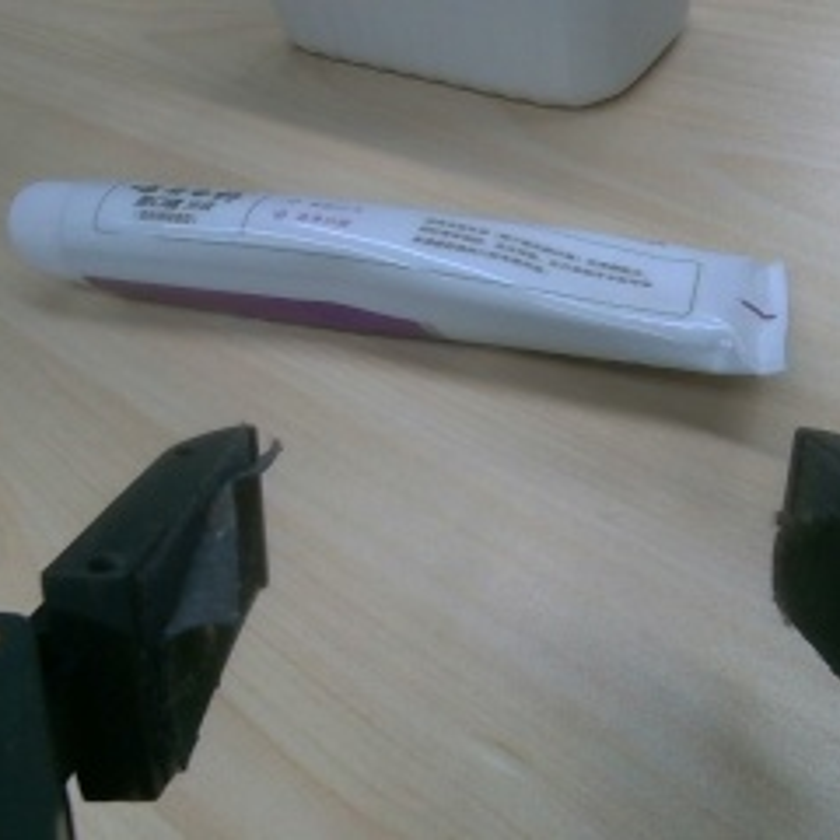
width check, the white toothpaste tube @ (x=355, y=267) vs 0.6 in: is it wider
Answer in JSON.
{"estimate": true}
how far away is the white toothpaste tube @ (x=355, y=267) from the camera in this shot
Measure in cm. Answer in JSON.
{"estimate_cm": 17.4}
